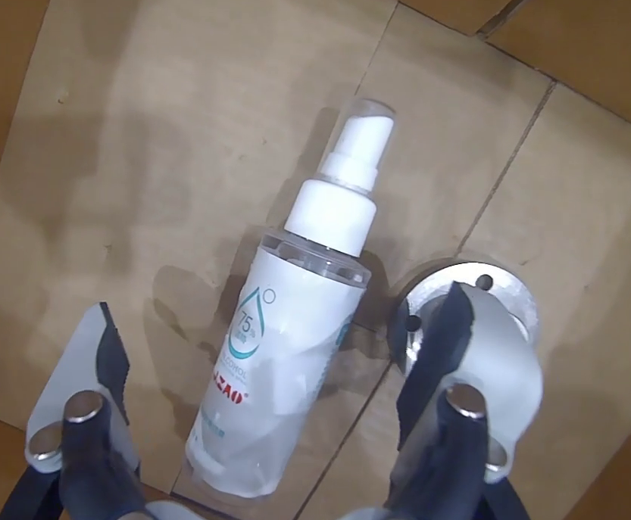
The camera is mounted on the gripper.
How far is the surface at (161, 161) from me, looking through this camera?
1: 8.4 inches
2: 5.3 inches
3: 13.4 inches
2: 5.3 inches
Can you measure the surface at (10, 203) to the surface at (189, 21)?
1: 1.7 inches
2: 0.8 inches
3: 3.8 inches
4: 8.3 inches
3: 3.8 inches
What's the camera depth reading for the surface at (611, 144)?
1: 10.9 inches
2: 5.6 inches
2: 5.6 inches
How far is the surface at (10, 203) from where the picture was taken?
1: 5.2 inches
2: 10.9 inches
1: 5.2 inches
how far apart the surface at (235, 161) and the surface at (149, 260)
1: 1.0 inches
2: 2.0 inches
2: 2.0 inches
